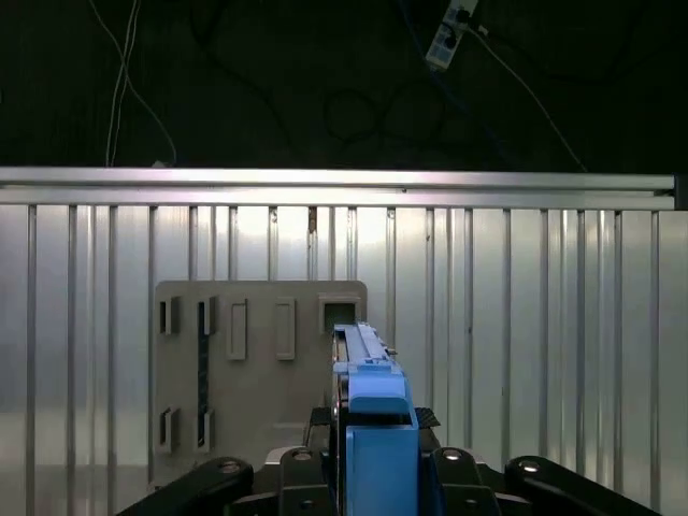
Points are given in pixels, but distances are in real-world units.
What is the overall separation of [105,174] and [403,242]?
30.7 centimetres

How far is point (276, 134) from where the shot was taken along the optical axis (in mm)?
1262

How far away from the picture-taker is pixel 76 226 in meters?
0.424

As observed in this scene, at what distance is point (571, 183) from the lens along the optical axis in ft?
1.440

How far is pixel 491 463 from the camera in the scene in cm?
43.7

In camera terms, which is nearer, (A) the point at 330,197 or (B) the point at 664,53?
(A) the point at 330,197

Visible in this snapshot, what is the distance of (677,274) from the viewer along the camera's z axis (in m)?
0.445

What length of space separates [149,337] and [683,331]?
1.811ft

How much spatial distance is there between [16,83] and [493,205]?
4.779 ft

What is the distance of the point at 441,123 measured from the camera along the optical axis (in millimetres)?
1271

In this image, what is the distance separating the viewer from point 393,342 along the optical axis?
437 mm

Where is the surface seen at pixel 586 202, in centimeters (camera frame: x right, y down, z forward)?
(25.6, -6.3, 44.2)

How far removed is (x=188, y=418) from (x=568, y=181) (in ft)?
1.485

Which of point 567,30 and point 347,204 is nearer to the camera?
point 347,204

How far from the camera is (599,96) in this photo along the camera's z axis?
129.4cm

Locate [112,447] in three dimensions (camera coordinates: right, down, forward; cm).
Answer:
(-23.0, 18.5, 42.4)

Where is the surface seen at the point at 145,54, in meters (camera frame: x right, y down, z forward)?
(-0.582, -0.621, 1.257)

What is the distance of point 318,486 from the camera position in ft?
0.310

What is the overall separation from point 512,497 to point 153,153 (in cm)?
135.6

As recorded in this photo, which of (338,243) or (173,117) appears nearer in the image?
(338,243)

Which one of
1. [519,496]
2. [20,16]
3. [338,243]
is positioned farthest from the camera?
[20,16]

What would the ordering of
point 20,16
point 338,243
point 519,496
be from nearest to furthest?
point 519,496
point 338,243
point 20,16

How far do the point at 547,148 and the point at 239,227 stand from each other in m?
1.166
